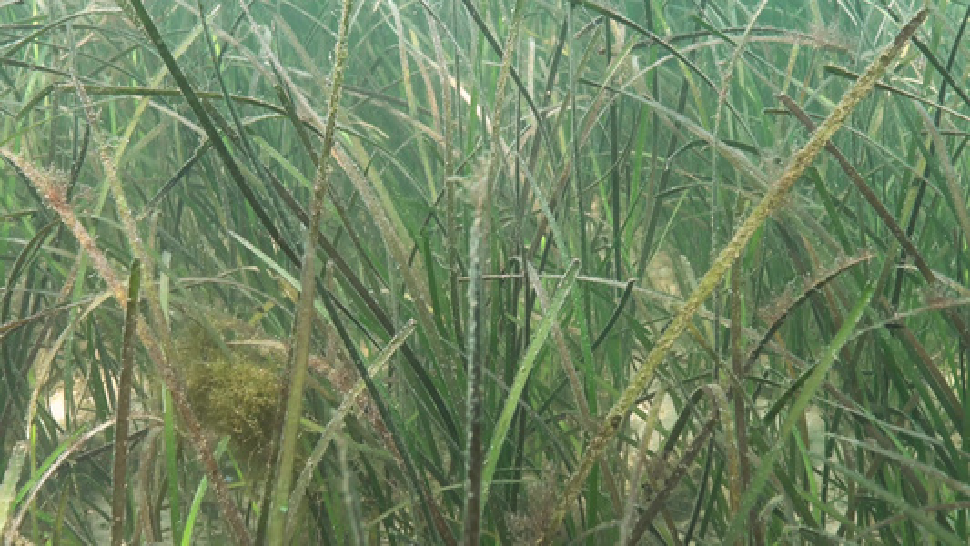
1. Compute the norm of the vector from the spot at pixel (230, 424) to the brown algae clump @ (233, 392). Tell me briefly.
Approximately 2 centimetres.
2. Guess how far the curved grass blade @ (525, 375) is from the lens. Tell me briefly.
Around 71 centimetres.
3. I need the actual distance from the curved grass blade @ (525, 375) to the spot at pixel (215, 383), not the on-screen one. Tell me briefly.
Roughly 35 centimetres in a straight line.
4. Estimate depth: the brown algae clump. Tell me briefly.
About 95 centimetres from the camera.
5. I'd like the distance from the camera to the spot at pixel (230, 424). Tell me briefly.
Approximately 96 centimetres.
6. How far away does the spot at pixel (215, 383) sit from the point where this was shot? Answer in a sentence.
I'd estimate 98 centimetres.
